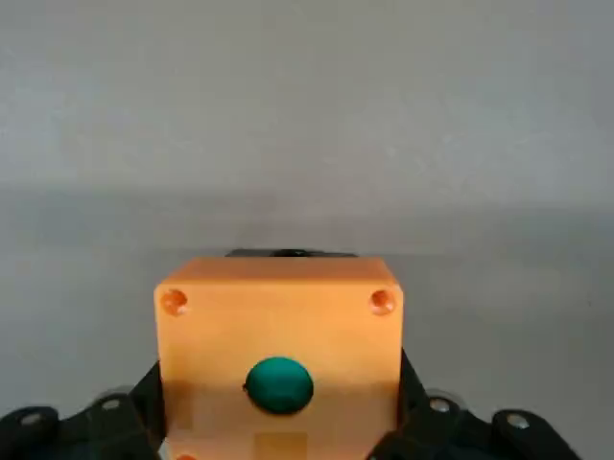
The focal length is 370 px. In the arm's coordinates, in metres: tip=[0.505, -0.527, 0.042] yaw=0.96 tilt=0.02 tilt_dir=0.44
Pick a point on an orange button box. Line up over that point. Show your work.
Orange button box: pixel (278, 349)
Spot straight below the gripper: (288, 355)
Gap right in the image ≈ -0.001 m
Gap up in the image ≈ 0.020 m
Image right, in the arm's axes = (cos(yaw), sin(yaw)) = (cos(0.96), sin(0.96)) = (0.574, 0.819)
Image up, in the arm's axes = (-sin(yaw), cos(yaw)) = (-0.819, 0.574)
Move = gap right × image right + gap up × image up = -0.001 × (0.574, 0.819) + 0.020 × (-0.819, 0.574) = (-0.017, 0.011) m
New position = tip + move = (0.505, -0.527) + (-0.017, 0.011) = (0.488, -0.516) m
Distance to move = √((-0.017)² + 0.011²) = 0.02025 m
Lined up before moving (within 0.02 m)? 0.02025 ≥ 0.02, so no
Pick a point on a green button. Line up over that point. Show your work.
Green button: pixel (278, 385)
Spot straight below the gripper: (288, 355)
Gap right in the image ≈ -0.001 m
Gap up in the image ≈ 0.008 m (measured parallel to the ground, though from here the point appears below the landing spot)
Image right, in the arm's axes = (cos(yaw), sin(yaw)) = (cos(0.96), sin(0.96)) = (0.574, 0.819)
Image up, in the arm's axes = (-sin(yaw), cos(yaw)) = (-0.819, 0.574)
Move = gap right × image right + gap up × image up = -0.001 × (0.574, 0.819) + 0.008 × (-0.819, 0.574) = (-0.007, 0.004) m
New position = tip + move = (0.505, -0.527) + (-0.007, 0.004) = (0.498, -0.523) m
Distance to move = √((-0.007)² + 0.004²) = 0.008 m
Lined up before moving (within 0.02 m)? 0.008 < 0.02, so yes
